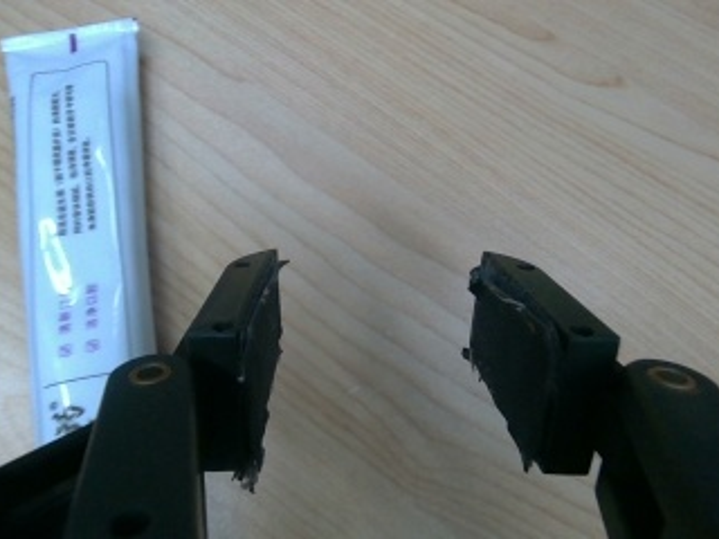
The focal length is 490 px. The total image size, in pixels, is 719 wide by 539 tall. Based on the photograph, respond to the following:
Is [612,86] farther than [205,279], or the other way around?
[612,86]

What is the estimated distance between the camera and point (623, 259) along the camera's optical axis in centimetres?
18.1

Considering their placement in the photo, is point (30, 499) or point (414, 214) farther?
point (414, 214)

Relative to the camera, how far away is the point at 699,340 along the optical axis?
177 mm

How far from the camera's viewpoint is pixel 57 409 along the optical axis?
115 millimetres

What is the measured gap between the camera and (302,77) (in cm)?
18.1

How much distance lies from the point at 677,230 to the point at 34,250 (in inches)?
8.51

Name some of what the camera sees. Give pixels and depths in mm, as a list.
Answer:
- sachet (84, 212): 136 mm

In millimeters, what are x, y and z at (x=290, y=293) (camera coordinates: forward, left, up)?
(158, 23, -8)

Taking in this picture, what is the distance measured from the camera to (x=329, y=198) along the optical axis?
16.9 centimetres

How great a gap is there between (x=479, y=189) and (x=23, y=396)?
16.2 cm

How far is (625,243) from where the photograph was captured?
183 millimetres

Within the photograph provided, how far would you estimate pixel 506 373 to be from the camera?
87mm

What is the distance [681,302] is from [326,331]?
127mm

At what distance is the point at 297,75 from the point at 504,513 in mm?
164

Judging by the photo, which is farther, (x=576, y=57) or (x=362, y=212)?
(x=576, y=57)

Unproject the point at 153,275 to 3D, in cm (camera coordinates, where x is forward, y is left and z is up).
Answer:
(15.3, 6.6, -0.2)

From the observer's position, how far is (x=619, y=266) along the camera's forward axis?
18.0 cm
